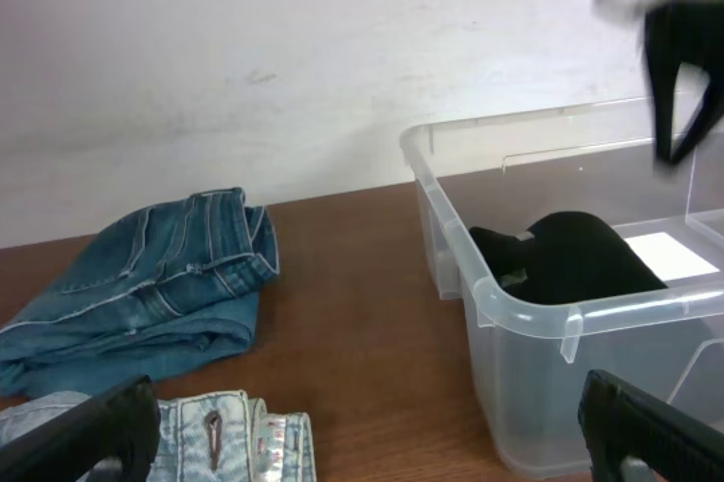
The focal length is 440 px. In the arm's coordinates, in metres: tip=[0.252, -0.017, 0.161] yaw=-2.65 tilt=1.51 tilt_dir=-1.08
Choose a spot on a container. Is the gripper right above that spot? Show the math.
Container: at (697, 339)
Going straight down, the gripper lands: below the picture
Offset right in the picture ≈ 0.135 m
Offset up in the picture ≈ 0.075 m
Picture right, in the arm's axes = (cos(yaw), sin(yaw)) = (cos(-2.65), sin(-2.65)) = (-0.882, -0.472)
Picture up, in the arm's axes = (-sin(yaw), cos(yaw)) = (0.472, -0.882)
Move = offset right × picture right + offset up × picture up = 0.135 × (-0.882, -0.472) + 0.075 × (0.472, -0.882) = (-0.084, -0.130) m
Target = tip + move = (0.252, -0.017) + (-0.084, -0.130) = (0.168, -0.147) m
Length of the move = √((-0.084)² + (-0.130)²) = 0.155 m
Lined up (within 0.02 m)? 0.155 ≥ 0.02, so no
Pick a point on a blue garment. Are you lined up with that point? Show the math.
Blue garment: at (146, 312)
Going straight down, the gripper lands: below the picture
Offset right in the picture ≈ -0.192 m
Offset up in the picture ≈ 0.203 m
Picture right, in the arm's axes = (cos(yaw), sin(yaw)) = (cos(-2.65), sin(-2.65)) = (-0.882, -0.472)
Picture up, in the arm's axes = (-sin(yaw), cos(yaw)) = (0.472, -0.882)
Move = offset right × picture right + offset up × picture up = -0.192 × (-0.882, -0.472) + 0.203 × (0.472, -0.882) = (0.265, -0.088) m
Target = tip + move = (0.252, -0.017) + (0.265, -0.088) = (0.517, -0.105) m
Length of the move = √(0.265² + (-0.088)²) = 0.279 m
Lined up (within 0.02 m)? 0.279 ≥ 0.02, so no
